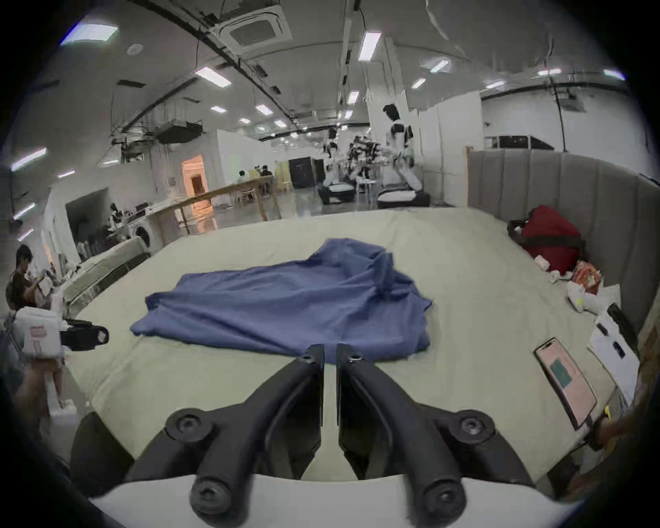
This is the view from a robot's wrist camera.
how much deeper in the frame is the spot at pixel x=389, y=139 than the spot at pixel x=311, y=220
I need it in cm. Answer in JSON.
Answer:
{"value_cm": 111.6}
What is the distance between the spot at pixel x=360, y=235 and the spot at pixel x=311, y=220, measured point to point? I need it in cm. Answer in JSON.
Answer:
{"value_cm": 37.6}
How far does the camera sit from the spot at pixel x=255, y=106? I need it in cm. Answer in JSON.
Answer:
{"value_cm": 514.5}
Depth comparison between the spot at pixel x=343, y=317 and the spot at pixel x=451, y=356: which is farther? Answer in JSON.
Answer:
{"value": "spot at pixel x=343, y=317"}
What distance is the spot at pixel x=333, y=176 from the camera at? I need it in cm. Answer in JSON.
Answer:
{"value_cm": 363.2}
